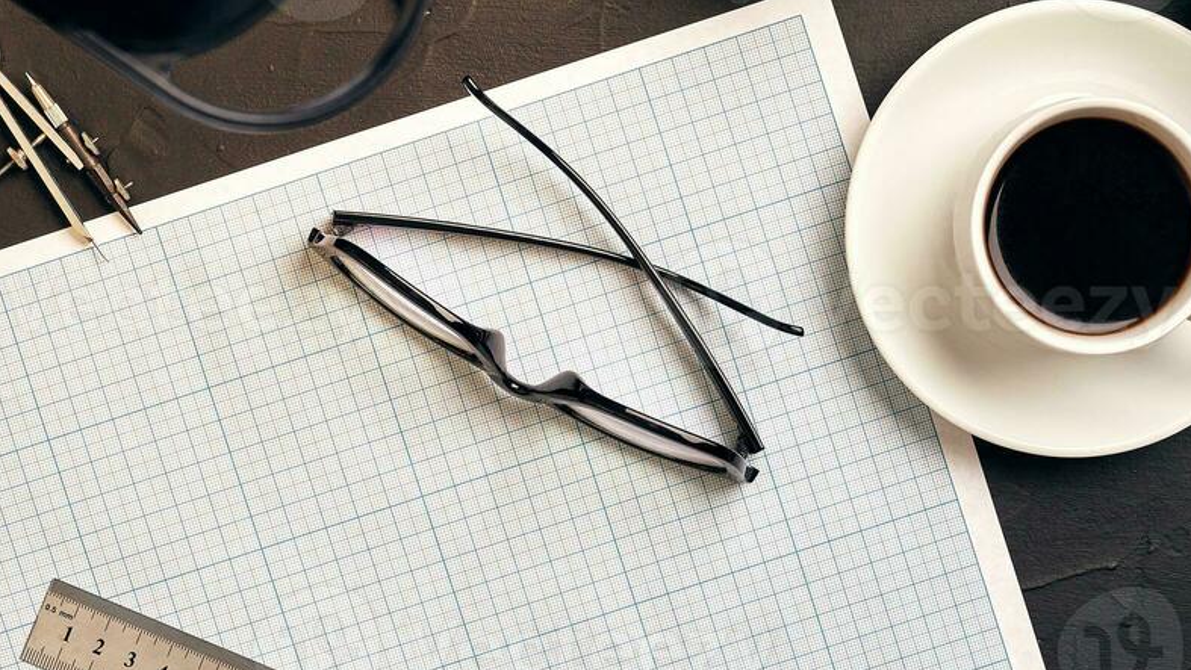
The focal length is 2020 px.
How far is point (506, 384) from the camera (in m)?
0.595
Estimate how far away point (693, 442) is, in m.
0.593
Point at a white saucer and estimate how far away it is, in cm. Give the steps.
Pixel: (945, 171)
Edges: (979, 434), (1135, 8)
Size in pixels = √((1135 - 979)² + (434 - 8)²) = 454 px
True size ≈ 12.9 cm
Distance from the camera = focal length · true size / size in pixels = 2020 · 12.9 / 454 = 57.4 cm
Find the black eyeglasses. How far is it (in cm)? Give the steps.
Pixel: (557, 386)
Edges: (335, 212), (761, 448)
Size in pixels = √((761 - 335)² + (448 - 212)²) = 487 px
True size ≈ 14.4 cm
Distance from the camera = focal length · true size / size in pixels = 2020 · 14.4 / 487 = 59.7 cm
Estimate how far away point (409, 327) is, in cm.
60.9
